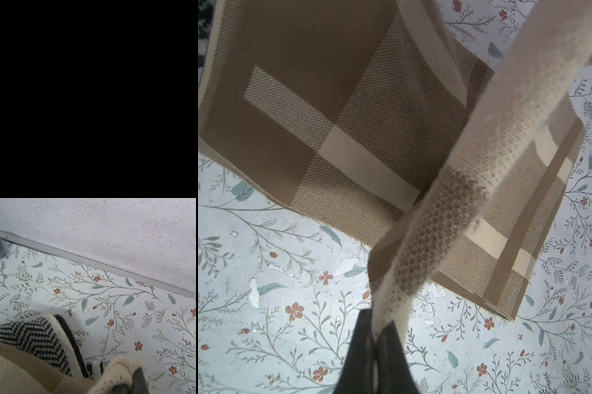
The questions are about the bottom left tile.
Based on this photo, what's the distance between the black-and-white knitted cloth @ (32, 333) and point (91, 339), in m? 0.104
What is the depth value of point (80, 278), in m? 0.404
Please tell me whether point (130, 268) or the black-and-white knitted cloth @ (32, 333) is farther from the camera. point (130, 268)
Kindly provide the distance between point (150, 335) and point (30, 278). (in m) 0.308
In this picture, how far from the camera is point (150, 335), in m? 0.319
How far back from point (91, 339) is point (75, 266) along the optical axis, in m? 0.089
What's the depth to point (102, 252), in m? 0.415
